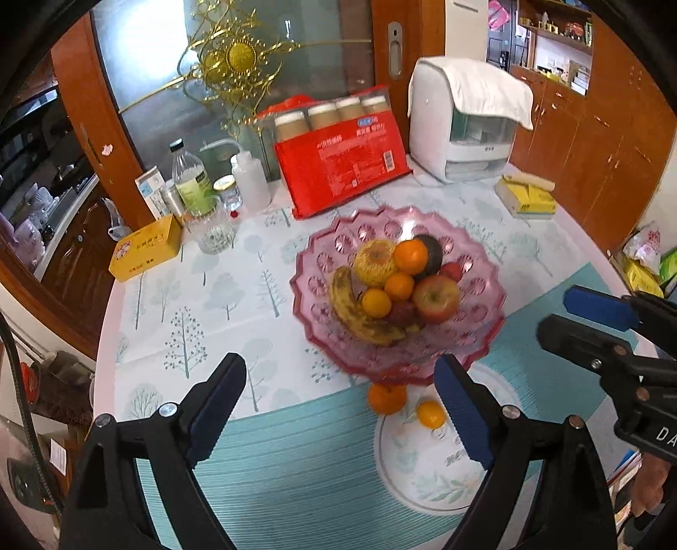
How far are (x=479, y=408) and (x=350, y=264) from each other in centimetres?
32.9

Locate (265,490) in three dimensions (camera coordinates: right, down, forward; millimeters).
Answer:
(-85, 243, 233)

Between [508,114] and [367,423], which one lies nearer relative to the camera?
[367,423]

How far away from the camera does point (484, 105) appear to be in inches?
14.05

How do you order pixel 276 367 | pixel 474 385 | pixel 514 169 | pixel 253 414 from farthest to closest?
pixel 514 169, pixel 276 367, pixel 253 414, pixel 474 385

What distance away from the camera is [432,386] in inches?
11.71

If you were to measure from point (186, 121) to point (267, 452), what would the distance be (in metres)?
0.662

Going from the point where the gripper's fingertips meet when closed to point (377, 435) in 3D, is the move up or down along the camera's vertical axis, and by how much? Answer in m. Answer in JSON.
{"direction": "down", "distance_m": 0.141}

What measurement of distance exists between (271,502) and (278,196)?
0.574 meters

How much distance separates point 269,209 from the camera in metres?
0.531

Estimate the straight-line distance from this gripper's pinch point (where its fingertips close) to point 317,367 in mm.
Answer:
209

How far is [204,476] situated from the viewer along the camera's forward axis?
23.9 cm

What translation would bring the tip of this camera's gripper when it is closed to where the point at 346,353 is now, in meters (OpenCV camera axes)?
(0.011, 0.037, 0.145)

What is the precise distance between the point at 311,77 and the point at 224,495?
0.786m

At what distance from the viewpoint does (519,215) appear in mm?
457

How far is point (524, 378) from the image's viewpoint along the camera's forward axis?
11.08 inches

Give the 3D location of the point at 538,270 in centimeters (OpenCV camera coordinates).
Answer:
(38.1, -3.2, 38.3)

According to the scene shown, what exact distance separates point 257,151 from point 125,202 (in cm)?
38.7

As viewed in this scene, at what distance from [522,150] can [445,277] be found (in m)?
2.152

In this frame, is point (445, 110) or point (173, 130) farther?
point (173, 130)

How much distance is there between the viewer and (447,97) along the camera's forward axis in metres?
0.364

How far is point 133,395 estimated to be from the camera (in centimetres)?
30.2

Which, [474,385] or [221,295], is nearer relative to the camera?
[474,385]

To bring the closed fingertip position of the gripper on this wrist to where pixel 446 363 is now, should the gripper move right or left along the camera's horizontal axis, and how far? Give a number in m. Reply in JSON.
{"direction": "right", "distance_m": 0.047}

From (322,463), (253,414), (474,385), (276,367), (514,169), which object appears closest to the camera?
(474,385)

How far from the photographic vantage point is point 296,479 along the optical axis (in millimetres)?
241

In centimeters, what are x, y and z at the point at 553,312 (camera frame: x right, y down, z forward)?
(37.2, 4.4, 33.0)
